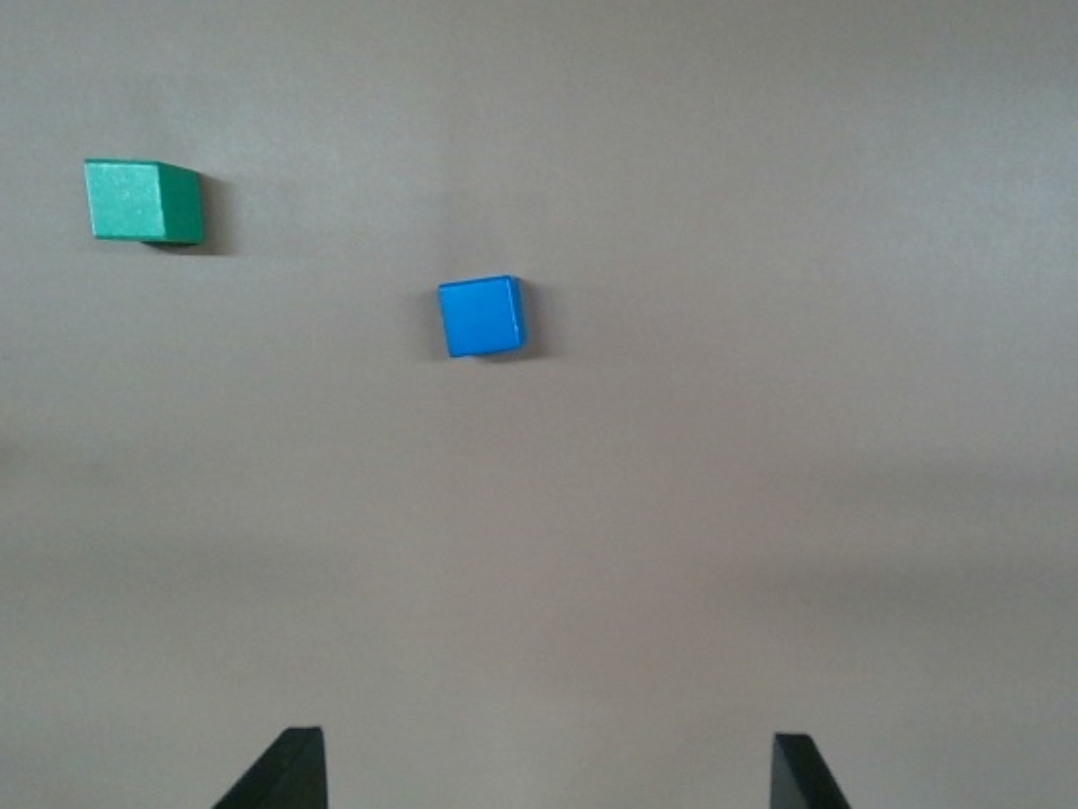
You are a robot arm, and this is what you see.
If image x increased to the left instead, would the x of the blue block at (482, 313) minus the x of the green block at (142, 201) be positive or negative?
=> Negative.
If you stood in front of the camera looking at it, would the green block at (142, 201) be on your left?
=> No.
